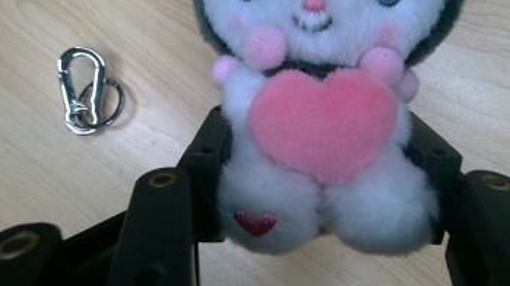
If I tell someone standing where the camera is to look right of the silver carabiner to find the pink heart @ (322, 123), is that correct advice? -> yes
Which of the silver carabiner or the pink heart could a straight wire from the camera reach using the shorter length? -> the pink heart
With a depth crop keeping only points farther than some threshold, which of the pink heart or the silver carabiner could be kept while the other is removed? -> the silver carabiner
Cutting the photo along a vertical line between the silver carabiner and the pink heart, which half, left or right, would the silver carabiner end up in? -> left
